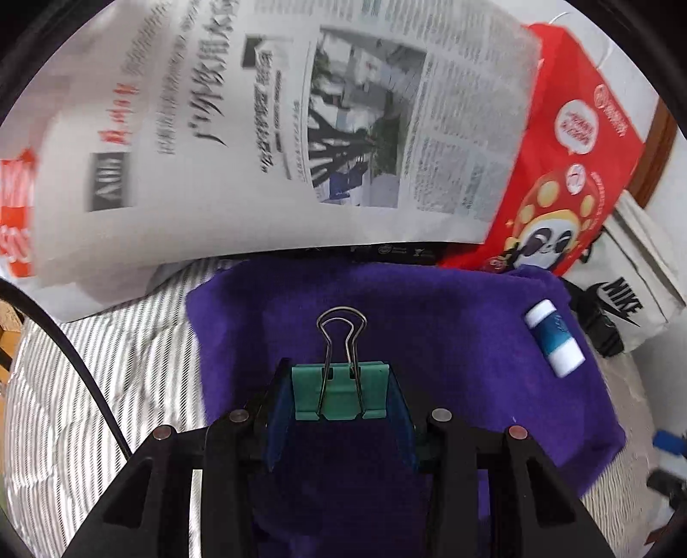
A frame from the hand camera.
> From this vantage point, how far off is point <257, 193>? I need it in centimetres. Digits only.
9.3
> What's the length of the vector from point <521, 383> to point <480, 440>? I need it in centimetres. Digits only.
15.8
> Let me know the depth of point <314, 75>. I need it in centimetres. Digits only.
9.7
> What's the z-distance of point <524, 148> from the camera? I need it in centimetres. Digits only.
14.0
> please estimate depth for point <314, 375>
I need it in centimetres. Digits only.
10.7
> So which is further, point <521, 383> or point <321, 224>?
point <521, 383>
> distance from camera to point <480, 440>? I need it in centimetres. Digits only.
6.7
